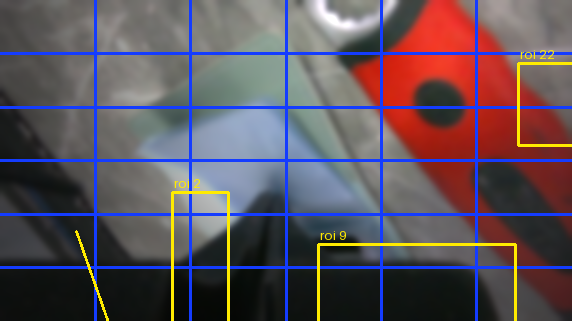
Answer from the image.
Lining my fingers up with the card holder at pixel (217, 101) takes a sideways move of 2.3 cm left.
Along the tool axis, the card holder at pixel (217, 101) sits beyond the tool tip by 3.4 cm.
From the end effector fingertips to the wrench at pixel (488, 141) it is 8.5 cm.
